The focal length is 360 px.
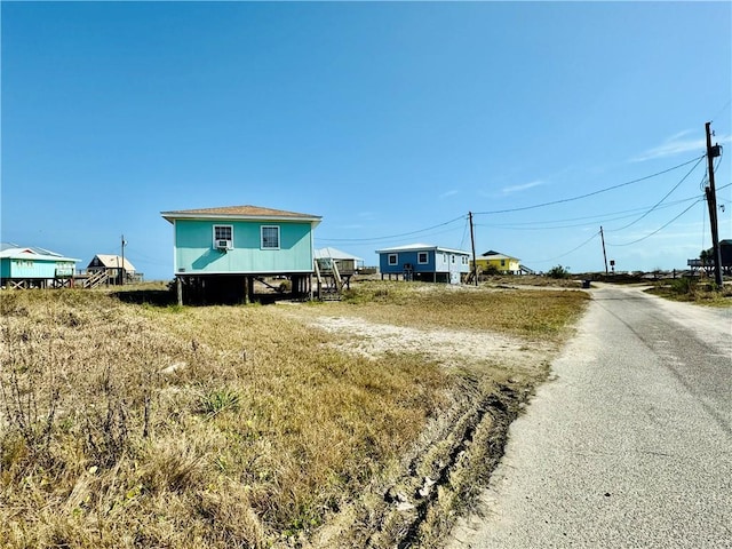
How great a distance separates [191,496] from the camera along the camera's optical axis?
266 centimetres

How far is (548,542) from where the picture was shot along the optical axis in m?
2.36

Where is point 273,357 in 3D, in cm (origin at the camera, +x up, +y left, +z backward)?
(-155, 172, -673)

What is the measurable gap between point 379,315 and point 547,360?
8599mm

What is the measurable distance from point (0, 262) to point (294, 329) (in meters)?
33.6

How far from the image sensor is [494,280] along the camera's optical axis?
5328 cm

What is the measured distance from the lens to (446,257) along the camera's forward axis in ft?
135

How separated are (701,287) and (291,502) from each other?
1106 inches

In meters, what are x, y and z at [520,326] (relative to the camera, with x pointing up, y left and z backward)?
(-1.65, -4.90, -11.42)

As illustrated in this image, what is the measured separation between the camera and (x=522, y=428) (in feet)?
13.5

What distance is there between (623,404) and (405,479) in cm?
340

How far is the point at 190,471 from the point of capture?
284cm

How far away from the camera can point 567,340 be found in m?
9.32

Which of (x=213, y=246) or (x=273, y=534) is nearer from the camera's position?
(x=273, y=534)

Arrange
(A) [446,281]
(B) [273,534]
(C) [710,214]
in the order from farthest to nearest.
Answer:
(A) [446,281], (C) [710,214], (B) [273,534]

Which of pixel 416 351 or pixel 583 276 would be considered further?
pixel 583 276

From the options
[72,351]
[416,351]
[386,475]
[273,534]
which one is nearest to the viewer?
[273,534]

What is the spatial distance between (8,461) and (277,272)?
16.8 meters

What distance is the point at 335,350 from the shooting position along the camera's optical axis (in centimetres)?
775

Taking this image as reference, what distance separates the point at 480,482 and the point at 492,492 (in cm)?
16

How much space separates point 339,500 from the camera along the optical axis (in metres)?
2.81

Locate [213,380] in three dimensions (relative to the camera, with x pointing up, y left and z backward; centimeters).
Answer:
(-152, 220, -520)

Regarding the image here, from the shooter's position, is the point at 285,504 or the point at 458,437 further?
the point at 458,437
